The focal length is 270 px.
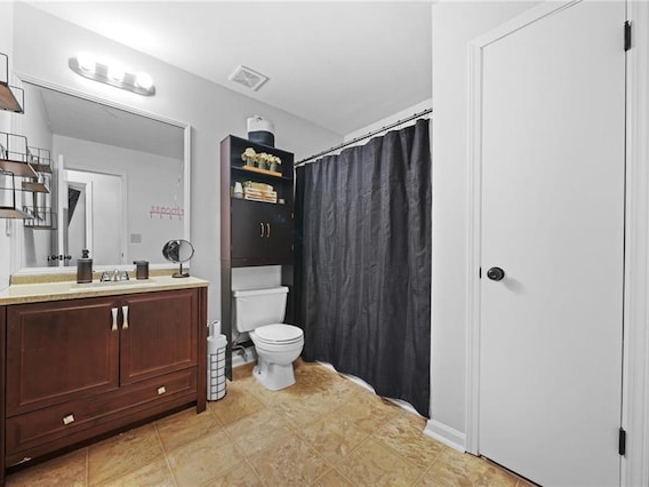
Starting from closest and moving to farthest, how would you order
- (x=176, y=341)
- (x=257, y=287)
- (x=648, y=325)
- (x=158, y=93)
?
(x=648, y=325), (x=176, y=341), (x=158, y=93), (x=257, y=287)

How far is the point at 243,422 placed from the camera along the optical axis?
1.60 metres

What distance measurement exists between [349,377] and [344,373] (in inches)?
2.0

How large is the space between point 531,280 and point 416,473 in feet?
3.35

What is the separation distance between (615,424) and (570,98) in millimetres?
1270

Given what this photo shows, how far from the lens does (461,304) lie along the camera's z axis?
57.1 inches

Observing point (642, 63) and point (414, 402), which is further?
point (414, 402)

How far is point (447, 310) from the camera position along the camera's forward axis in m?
1.51

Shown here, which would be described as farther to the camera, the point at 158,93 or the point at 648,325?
the point at 158,93

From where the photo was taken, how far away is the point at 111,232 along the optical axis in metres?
1.80

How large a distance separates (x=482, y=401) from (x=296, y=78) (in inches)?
98.2

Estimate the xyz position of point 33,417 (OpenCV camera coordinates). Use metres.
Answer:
(-1.32, 0.79, 1.19)

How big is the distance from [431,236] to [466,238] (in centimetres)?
29

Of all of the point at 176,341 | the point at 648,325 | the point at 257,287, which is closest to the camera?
the point at 648,325

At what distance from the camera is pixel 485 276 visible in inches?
54.3

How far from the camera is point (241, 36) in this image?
1772 millimetres

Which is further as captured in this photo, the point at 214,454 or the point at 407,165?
the point at 407,165

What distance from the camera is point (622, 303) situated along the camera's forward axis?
3.42 ft

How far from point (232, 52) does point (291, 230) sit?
4.70ft

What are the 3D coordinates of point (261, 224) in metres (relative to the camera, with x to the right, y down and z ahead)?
(-0.56, -0.16, 2.35)

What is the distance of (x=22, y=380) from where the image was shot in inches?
45.6

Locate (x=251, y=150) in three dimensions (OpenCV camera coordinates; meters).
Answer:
(-0.61, -0.78, 2.25)

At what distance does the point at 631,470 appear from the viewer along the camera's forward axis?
1.02 m
